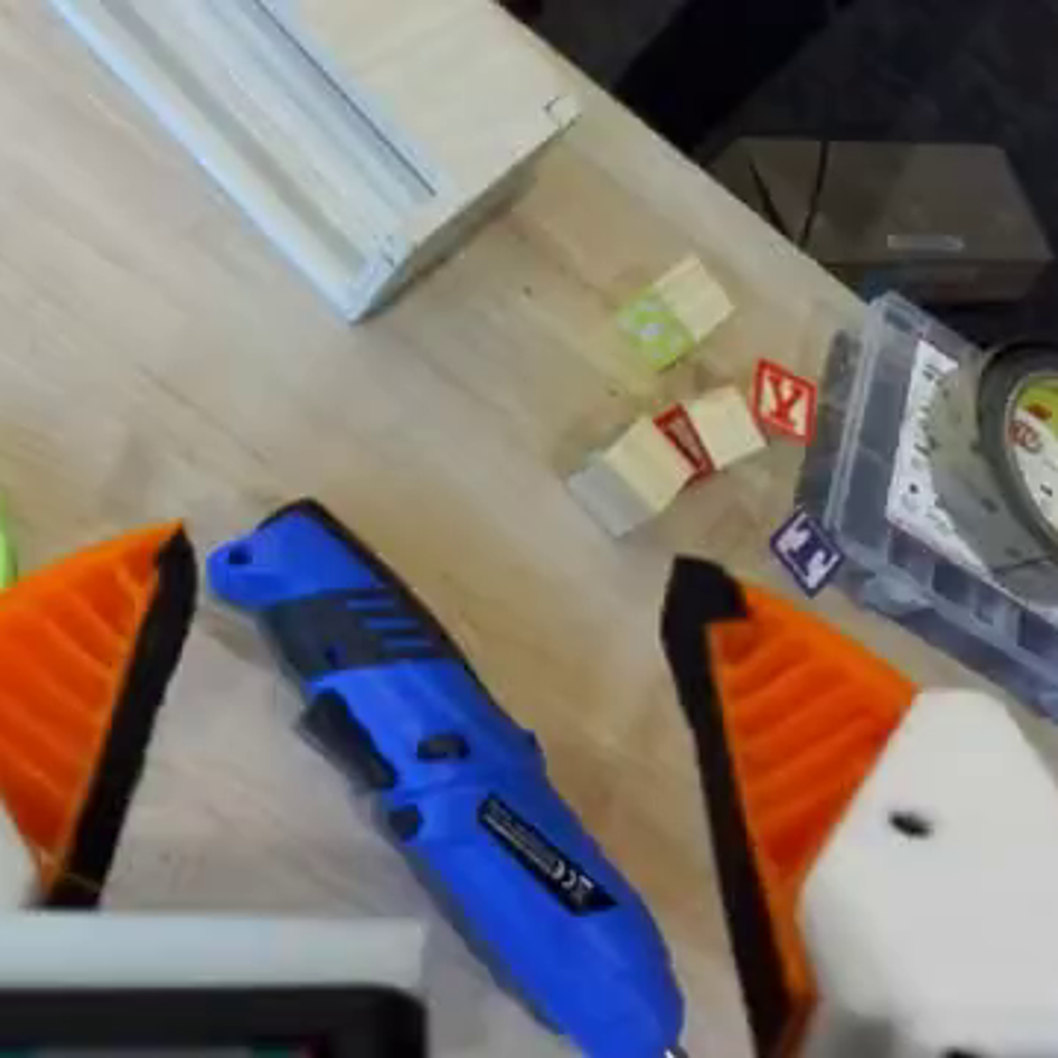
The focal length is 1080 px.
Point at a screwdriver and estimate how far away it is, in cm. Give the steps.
Position in the image: (439, 771)
Edges: (394, 837), (529, 734)
Span in pixels = √((529 - 394)² + (837 - 734)²) = 170 px
Real span ≈ 5.2 cm
Distance = focal length · real span / span in pixels = 1080 · 5.2 / 170 = 33.0 cm
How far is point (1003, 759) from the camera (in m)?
0.161
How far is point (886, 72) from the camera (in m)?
2.091
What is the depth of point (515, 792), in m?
0.319
